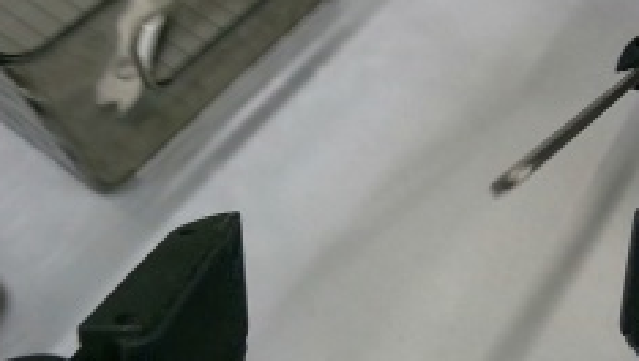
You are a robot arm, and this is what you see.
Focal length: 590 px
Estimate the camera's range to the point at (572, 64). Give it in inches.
About 10.5 in from the camera.

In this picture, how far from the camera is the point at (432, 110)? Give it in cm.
Approximately 25.5 cm.

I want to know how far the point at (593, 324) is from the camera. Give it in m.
That's 0.205 m.

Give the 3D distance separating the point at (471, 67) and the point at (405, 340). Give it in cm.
13.1 cm

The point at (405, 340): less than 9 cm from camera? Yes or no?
No

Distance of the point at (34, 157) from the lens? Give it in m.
0.249 m from the camera.

